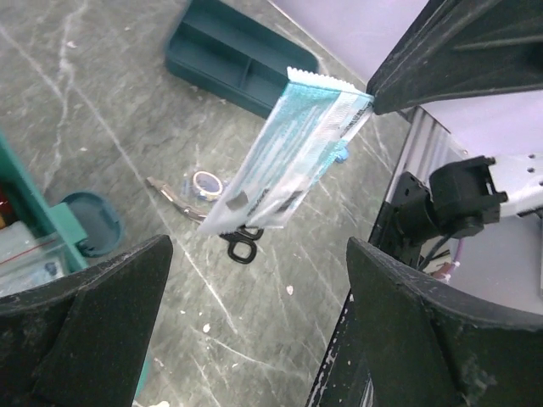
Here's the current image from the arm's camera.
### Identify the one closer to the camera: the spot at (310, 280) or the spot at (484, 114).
the spot at (310, 280)

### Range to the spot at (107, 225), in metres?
approximately 0.230 m

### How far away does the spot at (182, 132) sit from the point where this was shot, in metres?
approximately 0.407 m

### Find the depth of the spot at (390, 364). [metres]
approximately 0.089 m

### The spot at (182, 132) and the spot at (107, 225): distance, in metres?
approximately 0.205 m

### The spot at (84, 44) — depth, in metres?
approximately 0.394 m

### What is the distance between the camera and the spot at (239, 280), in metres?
approximately 0.367 m

